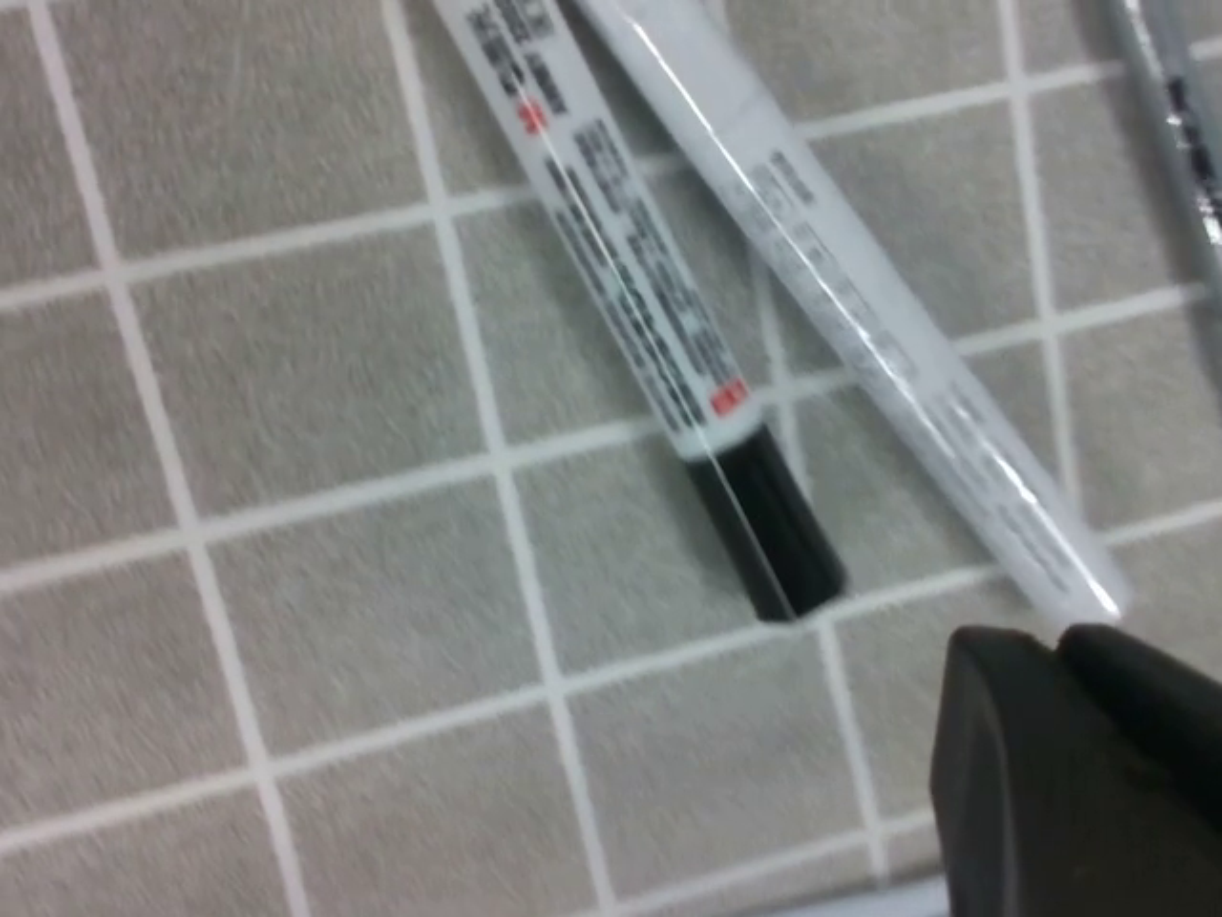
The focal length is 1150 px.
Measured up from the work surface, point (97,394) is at 0.0 cm.
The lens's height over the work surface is 18.1 cm.
